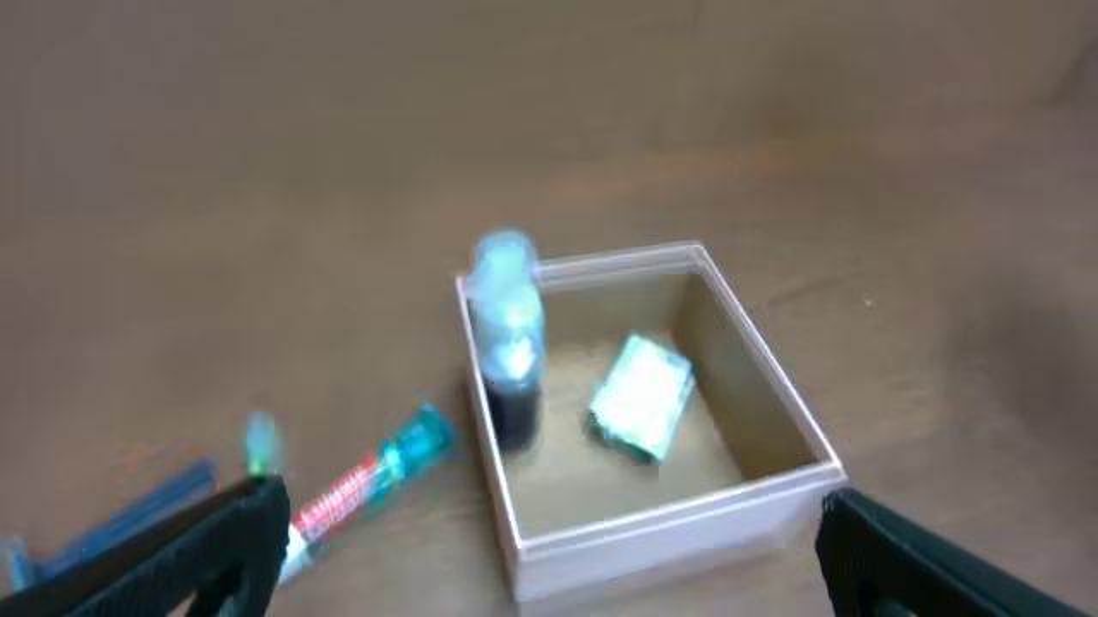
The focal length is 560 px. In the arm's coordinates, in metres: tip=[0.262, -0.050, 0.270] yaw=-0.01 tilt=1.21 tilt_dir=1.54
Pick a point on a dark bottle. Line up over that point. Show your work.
Dark bottle: at (505, 343)
Where the gripper would land: below the image
Gap right in the image ≈ -0.017 m
Gap up in the image ≈ 0.175 m
Image right, in the arm's axes = (cos(yaw), sin(yaw)) = (cos(-0.01), sin(-0.01)) = (1.000, -0.010)
Image up, in the arm's axes = (-sin(yaw), cos(yaw)) = (0.010, 1.000)
Move = gap right * image right + gap up * image up = -0.017 * (1.000, -0.010) + 0.175 * (0.010, 1.000) = (-0.015, 0.175) m
New position = tip + move = (0.262, -0.050) + (-0.015, 0.175) = (0.247, 0.125) m
Length of the move = sqrt((-0.015)^2 + 0.175^2) = 0.176 m
Lined up to begin with (within 0.02 m)? 0.176 >= 0.02, so no
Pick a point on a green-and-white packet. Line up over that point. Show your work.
Green-and-white packet: at (640, 395)
Where the gripper would land: below the image
Gap right in the image ≈ 0.083 m
Gap up in the image ≈ 0.199 m
Image right, in the arm's axes = (cos(yaw), sin(yaw)) = (cos(-0.01), sin(-0.01)) = (1.000, -0.010)
Image up, in the arm's axes = (-sin(yaw), cos(yaw)) = (0.010, 1.000)
Move = gap right * image right + gap up * image up = 0.083 * (1.000, -0.010) + 0.199 * (0.010, 1.000) = (0.085, 0.198) m
New position = tip + move = (0.262, -0.050) + (0.085, 0.198) = (0.347, 0.148) m
Length of the move = sqrt(0.085^2 + 0.198^2) = 0.215 m
Lined up to begin with (within 0.02 m)? 0.215 >= 0.02, so no
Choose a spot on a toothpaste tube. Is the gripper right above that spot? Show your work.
Toothpaste tube: at (369, 480)
Where the gripper would land: below the image
Gap right in the image ≈ -0.104 m
Gap up in the image ≈ 0.131 m
Image right, in the arm's axes = (cos(yaw), sin(yaw)) = (cos(-0.01), sin(-0.01)) = (1.000, -0.010)
Image up, in the arm's axes = (-sin(yaw), cos(yaw)) = (0.010, 1.000)
Move = gap right * image right + gap up * image up = -0.104 * (1.000, -0.010) + 0.131 * (0.010, 1.000) = (-0.103, 0.132) m
New position = tip + move = (0.262, -0.050) + (-0.103, 0.132) = (0.159, 0.082) m
Length of the move = sqrt((-0.103)^2 + 0.132^2) = 0.167 m
Lined up (within 0.02 m)? 0.167 >= 0.02, so no
